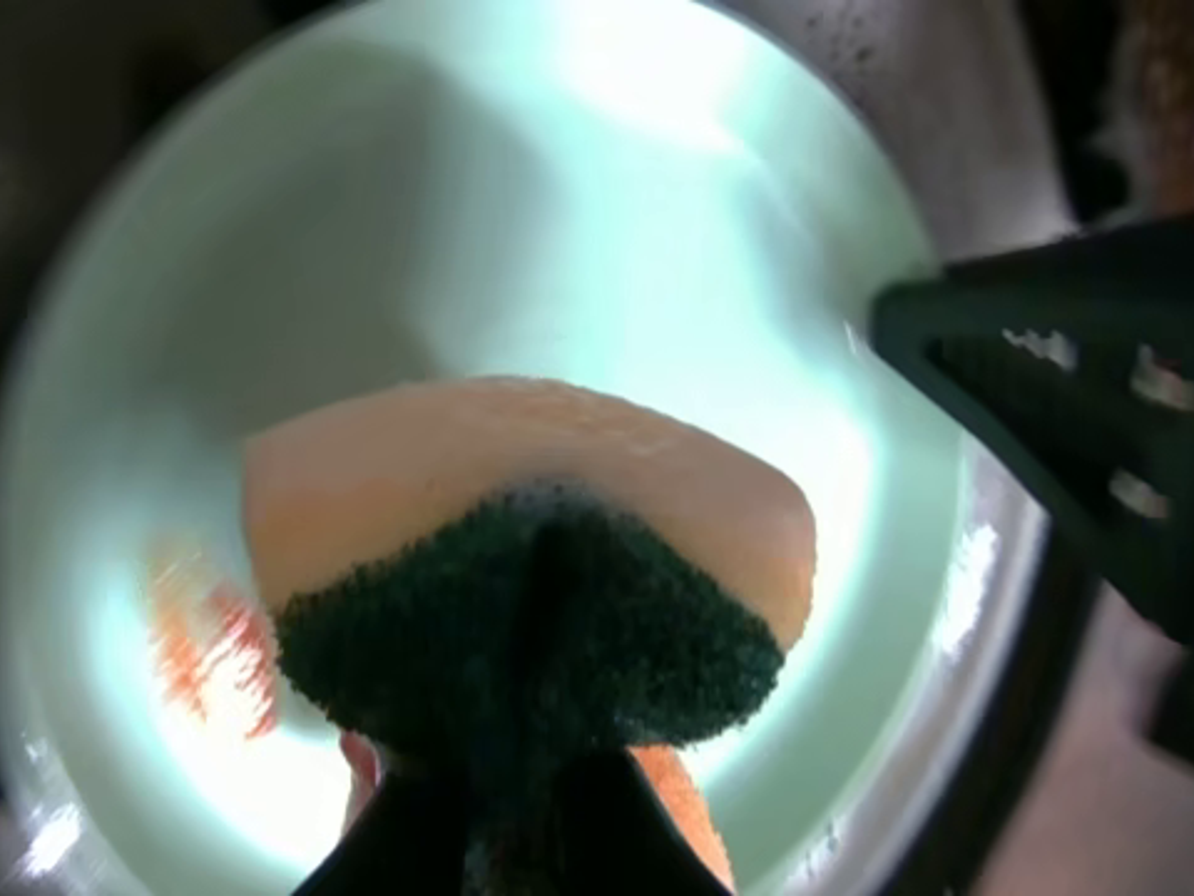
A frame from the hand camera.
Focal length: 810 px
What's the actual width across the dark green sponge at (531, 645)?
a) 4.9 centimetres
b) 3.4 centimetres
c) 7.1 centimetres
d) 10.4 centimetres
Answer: b) 3.4 centimetres
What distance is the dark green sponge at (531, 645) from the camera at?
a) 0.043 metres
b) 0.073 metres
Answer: b) 0.073 metres
